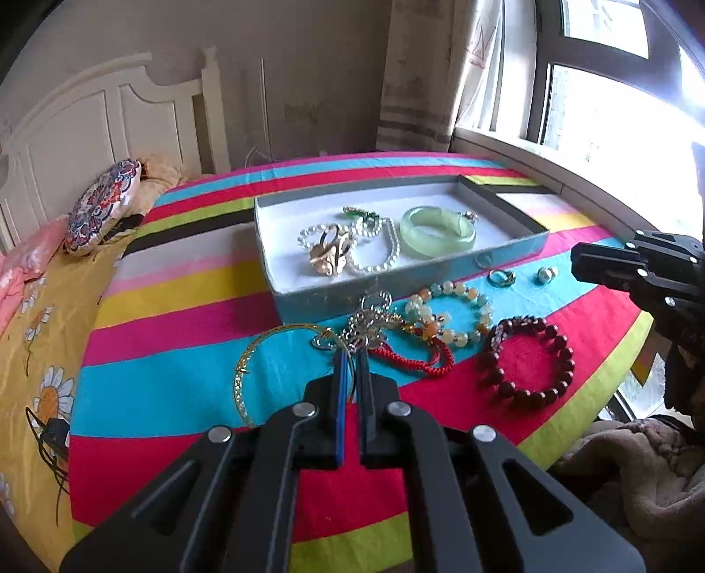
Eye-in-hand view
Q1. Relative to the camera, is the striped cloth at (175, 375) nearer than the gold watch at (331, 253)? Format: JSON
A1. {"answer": true}

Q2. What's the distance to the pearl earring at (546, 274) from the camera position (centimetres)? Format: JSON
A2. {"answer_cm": 21.9}

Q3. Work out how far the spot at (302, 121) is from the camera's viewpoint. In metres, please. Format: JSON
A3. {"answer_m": 0.970}

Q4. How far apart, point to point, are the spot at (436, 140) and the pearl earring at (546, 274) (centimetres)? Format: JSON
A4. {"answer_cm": 67.5}

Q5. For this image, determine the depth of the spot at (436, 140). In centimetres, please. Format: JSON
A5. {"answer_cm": 72.8}

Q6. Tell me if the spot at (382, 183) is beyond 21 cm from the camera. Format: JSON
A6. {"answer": true}

